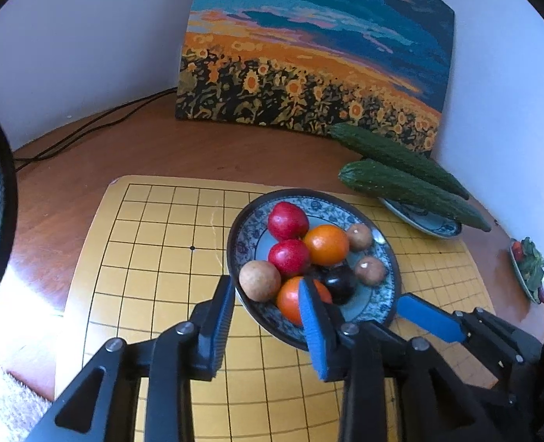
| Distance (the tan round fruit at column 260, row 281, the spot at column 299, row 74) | 30.1 cm |
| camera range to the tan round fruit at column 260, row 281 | 13.9 cm |
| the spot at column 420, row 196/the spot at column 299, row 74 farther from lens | the spot at column 299, row 74 |
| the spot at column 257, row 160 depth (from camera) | 27.6 cm |
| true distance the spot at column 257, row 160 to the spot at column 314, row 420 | 26.2 cm |
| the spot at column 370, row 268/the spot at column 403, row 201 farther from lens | the spot at column 403, row 201 |
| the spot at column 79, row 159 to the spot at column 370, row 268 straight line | 32.7 cm |
